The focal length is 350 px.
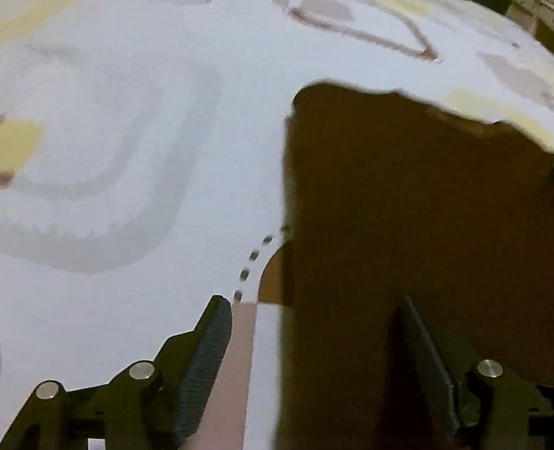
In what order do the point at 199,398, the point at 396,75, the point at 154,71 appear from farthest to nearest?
the point at 396,75 > the point at 154,71 > the point at 199,398

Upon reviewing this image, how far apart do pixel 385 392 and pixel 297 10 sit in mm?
491

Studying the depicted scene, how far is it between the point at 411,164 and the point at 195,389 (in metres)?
0.176

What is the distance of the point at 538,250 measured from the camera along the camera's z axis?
0.556ft

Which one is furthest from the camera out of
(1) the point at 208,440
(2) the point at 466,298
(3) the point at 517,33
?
(3) the point at 517,33

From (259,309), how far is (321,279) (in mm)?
31

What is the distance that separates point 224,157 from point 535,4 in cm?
279.2

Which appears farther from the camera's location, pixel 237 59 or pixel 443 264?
pixel 237 59

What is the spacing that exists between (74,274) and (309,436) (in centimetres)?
12.3

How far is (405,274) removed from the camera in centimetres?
15.6

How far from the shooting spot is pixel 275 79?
0.924ft

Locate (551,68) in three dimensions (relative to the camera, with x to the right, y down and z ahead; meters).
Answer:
(0.756, -0.442, 0.676)

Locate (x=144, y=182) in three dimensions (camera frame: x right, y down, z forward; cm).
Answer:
(-7.4, -2.3, 18.5)

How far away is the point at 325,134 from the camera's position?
0.208 m

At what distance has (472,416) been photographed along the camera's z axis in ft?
0.199

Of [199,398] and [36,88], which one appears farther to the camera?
[36,88]

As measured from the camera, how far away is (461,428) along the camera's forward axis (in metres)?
0.059

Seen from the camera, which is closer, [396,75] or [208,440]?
[208,440]

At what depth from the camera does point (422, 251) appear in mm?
164

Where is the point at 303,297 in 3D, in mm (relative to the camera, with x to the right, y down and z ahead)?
(11, 31, 148)

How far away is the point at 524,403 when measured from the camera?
0.056m

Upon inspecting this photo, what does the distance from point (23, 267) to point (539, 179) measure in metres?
0.333

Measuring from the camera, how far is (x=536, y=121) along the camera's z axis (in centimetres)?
36.4
